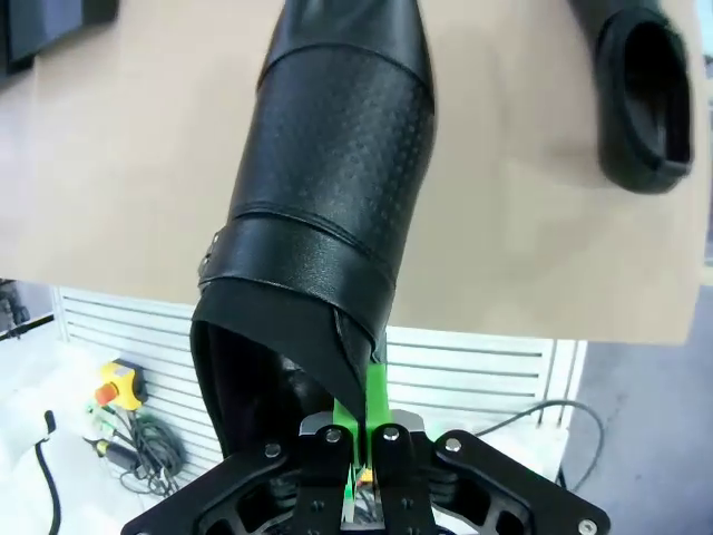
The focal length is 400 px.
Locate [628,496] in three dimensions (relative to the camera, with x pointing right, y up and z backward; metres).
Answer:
(1.153, -0.923, -1.221)

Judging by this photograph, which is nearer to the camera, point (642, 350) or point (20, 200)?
point (20, 200)

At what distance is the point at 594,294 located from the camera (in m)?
0.32

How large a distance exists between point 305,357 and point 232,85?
359 millimetres

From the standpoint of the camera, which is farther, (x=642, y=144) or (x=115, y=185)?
(x=115, y=185)

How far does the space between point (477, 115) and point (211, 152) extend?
269mm

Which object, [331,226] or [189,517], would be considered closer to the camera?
[189,517]

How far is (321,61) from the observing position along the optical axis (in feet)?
0.46

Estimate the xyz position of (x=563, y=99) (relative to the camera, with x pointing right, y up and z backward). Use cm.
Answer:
(17.8, 14.9, -28.8)

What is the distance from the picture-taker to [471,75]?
1.004 feet

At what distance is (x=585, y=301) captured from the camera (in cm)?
32.4

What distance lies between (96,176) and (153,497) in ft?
2.70

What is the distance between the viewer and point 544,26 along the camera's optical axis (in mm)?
273

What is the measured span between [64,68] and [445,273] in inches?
23.89

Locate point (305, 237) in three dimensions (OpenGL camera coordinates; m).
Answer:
(-0.014, 0.011, -0.116)

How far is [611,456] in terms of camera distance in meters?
1.21

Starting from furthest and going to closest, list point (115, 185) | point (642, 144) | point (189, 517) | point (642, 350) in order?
point (642, 350), point (115, 185), point (642, 144), point (189, 517)

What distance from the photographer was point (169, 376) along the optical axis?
0.69 metres

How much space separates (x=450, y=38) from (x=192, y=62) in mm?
273

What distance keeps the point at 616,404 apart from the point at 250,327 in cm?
150.3

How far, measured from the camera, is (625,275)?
30.7 centimetres

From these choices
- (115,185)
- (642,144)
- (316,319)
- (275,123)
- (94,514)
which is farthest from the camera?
(94,514)

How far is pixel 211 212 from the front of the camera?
1.356ft
